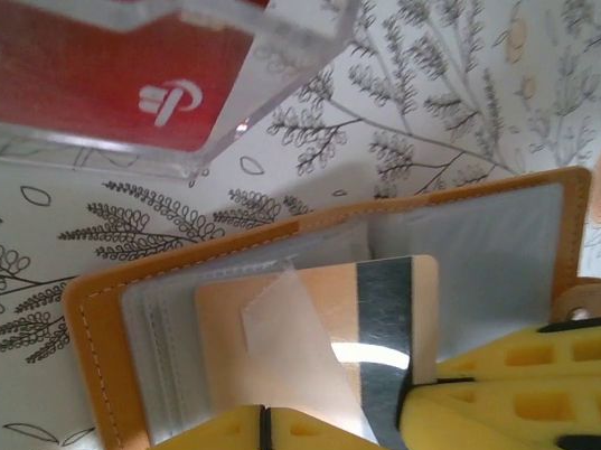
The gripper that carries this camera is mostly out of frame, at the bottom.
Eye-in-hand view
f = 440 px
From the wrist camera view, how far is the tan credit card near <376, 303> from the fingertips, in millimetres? about 37mm
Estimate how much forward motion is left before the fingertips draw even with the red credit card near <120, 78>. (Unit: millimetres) about 6mm
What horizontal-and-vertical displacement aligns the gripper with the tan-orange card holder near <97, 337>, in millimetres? left by 35mm, then up by 20mm
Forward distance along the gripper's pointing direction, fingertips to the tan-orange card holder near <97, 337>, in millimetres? about 5mm
